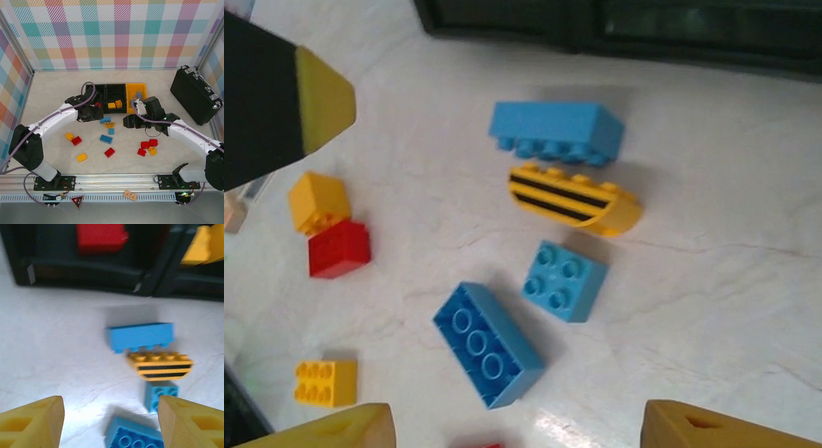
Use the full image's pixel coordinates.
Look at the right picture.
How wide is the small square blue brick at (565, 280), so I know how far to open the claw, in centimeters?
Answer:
3.6 cm
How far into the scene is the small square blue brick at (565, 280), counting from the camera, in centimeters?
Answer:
22.4 cm
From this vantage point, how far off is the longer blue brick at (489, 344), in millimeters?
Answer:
248 mm
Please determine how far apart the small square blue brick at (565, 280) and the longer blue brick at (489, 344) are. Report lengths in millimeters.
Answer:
57 mm
